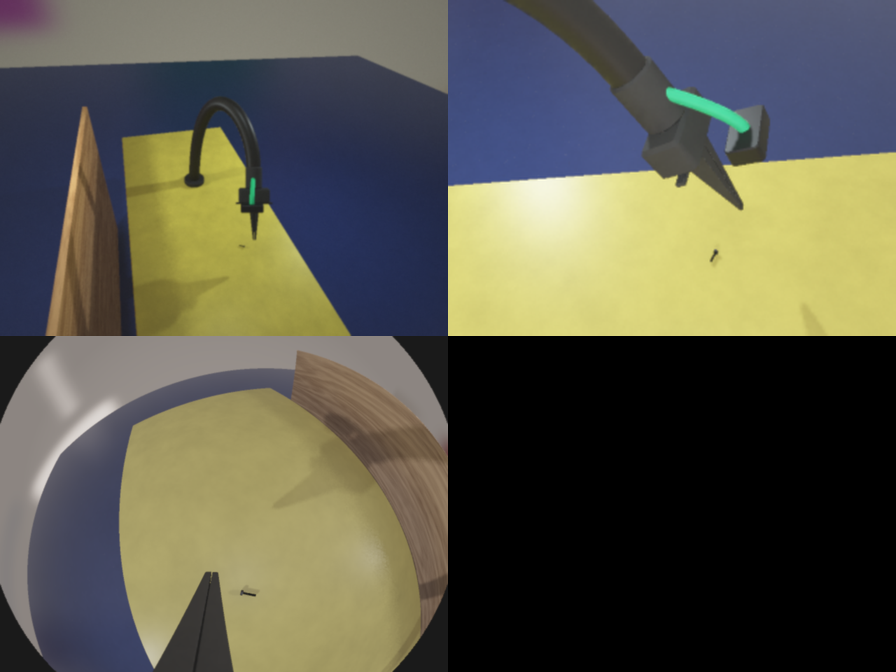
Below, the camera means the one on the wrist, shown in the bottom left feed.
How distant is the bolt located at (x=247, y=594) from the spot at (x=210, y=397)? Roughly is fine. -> The distance is about 57 cm.
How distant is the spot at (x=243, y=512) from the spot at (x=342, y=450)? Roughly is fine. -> The distance is about 30 cm.
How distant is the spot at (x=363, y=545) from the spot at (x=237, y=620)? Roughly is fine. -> The distance is about 23 cm.
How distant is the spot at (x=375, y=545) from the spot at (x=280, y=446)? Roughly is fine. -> The distance is about 28 cm.
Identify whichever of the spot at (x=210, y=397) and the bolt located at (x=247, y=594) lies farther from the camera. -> the spot at (x=210, y=397)
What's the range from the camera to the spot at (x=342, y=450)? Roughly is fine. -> That's 26 cm.
